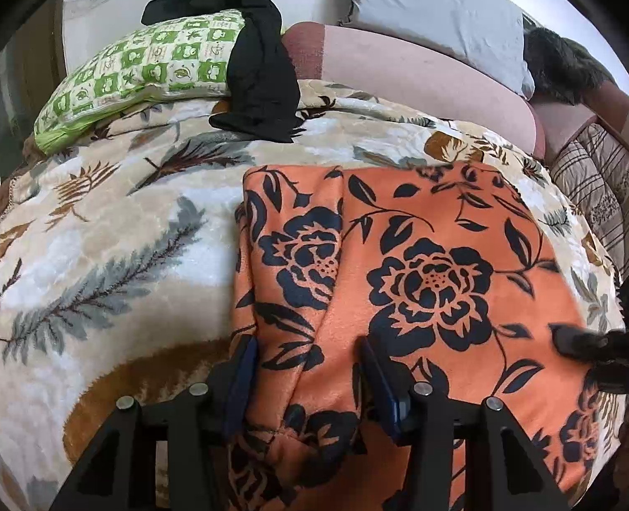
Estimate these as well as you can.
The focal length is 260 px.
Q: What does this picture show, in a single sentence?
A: It shows an orange cloth with dark flowers spread on a leaf-patterned bedspread, with black gripper jaws in front and pillows and other fabrics behind.
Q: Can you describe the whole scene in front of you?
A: I'm looking at a bed covered with a cream bedspread printed with leaves and fern-like sprigs, with an orange cloth with dark flowers lying on it near my black grippers. Behind it are a green and white patterned pillow or bag, a crumpled black cloth, a long pink cushion and a light grey pillow. A dark furry item and a plaid fabric item are over on the right.
Q: How far is the spot at pixel <225, 82> from me, looking through this camera, in centimeters?
A: 31.2 centimetres.
Q: What's the camera depth reading for the black garment @ <262, 77>, in centimeters?
A: 31.5 centimetres.
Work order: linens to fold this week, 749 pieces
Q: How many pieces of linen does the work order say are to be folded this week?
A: The work order lists 749 pieces.
Q: How much distance separates the camera from the spot at pixel <198, 116>, in centimeters?
A: 32.0 centimetres.
Q: The leaf-patterned blanket @ <100, 247> or the pink bolster @ <411, 77>: which one is farther away from the camera?
A: The pink bolster.
